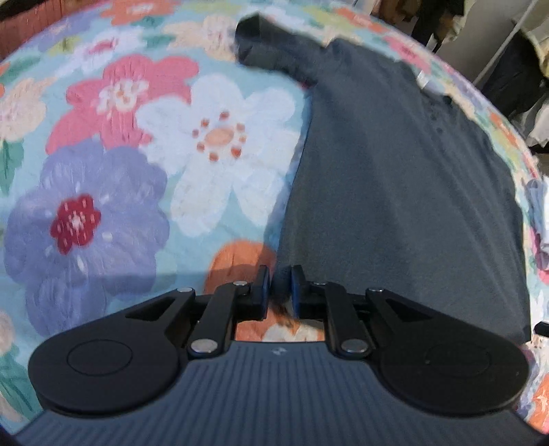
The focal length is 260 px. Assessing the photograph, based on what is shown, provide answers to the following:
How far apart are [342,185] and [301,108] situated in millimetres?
105

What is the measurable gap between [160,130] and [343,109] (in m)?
0.19

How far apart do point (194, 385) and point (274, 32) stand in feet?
1.26

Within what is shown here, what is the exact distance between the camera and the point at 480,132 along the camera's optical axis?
387mm

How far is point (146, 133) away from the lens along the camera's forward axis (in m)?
0.20

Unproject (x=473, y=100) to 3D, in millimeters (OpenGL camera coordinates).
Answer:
(597, 344, -547)

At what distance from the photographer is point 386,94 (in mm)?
310

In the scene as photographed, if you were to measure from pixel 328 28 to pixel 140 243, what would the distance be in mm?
537

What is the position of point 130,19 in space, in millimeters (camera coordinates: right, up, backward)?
(-252, 338, -290)

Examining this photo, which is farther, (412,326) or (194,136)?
(194,136)

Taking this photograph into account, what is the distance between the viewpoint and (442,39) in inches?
30.42

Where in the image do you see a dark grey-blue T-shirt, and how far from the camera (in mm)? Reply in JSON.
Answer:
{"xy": [394, 189], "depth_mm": 227}

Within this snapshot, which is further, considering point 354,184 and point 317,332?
point 354,184

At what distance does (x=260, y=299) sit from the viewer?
9.5cm

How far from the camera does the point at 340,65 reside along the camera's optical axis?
0.32 meters

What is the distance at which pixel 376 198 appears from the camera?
21.4cm

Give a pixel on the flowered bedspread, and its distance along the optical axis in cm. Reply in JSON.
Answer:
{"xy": [137, 171], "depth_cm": 18.4}

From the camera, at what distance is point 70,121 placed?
184 mm

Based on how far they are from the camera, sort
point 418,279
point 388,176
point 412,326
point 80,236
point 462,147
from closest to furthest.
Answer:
point 412,326
point 80,236
point 418,279
point 388,176
point 462,147
